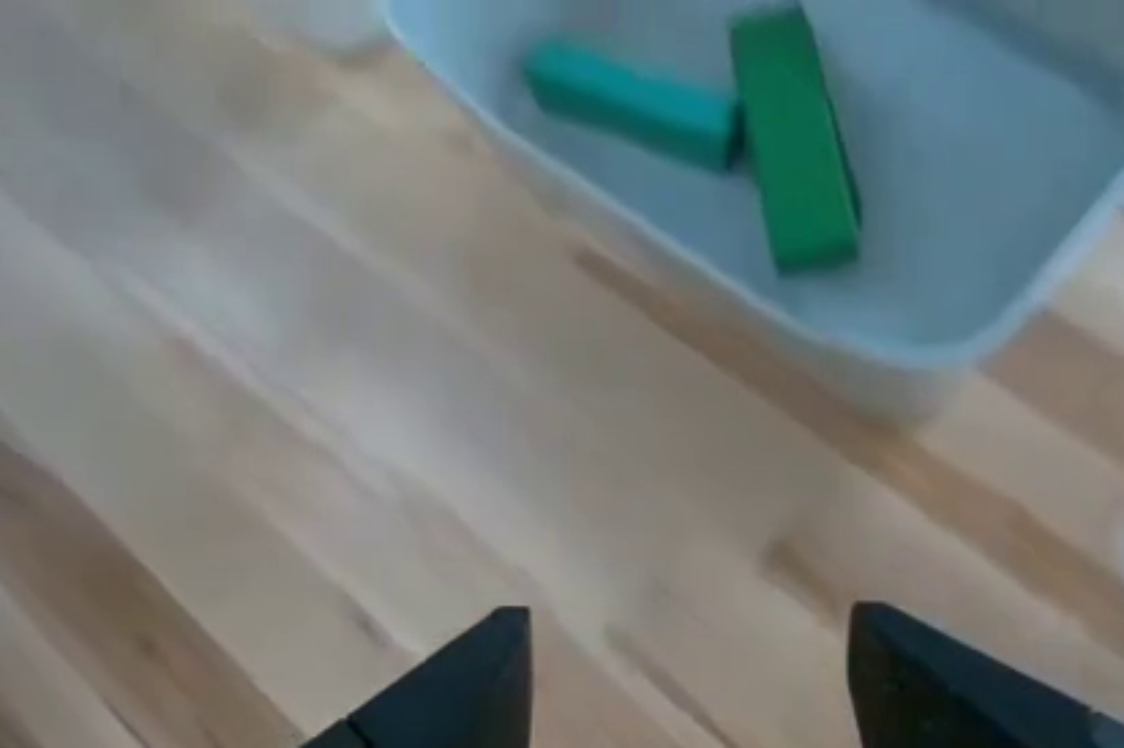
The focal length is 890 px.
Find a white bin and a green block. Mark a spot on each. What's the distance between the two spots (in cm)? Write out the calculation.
White bin: pixel (1016, 94), depth ≈ 27.6 cm
Green block: pixel (658, 113), depth ≈ 27.9 cm
Gap in the image plane ≈ 11.3 cm
Depth gap = 27.9 - 27.6 = 0.3 cm
Total distance = √(gap in the image plane² + depth gap²) = √(11.3² + 0.3²) = 11.3 cm
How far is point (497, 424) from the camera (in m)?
0.297
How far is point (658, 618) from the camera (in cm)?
27.2
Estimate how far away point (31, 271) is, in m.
0.356
